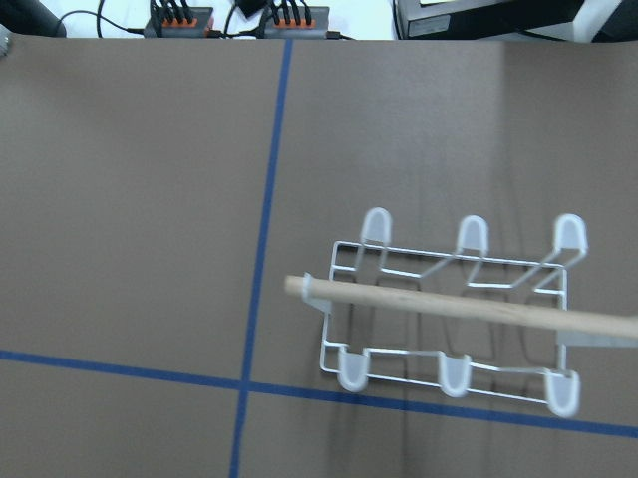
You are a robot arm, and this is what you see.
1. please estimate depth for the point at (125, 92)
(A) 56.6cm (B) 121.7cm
A
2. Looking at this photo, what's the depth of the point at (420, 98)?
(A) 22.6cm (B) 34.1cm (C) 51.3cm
C
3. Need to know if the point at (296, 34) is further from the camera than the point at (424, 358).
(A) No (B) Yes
B
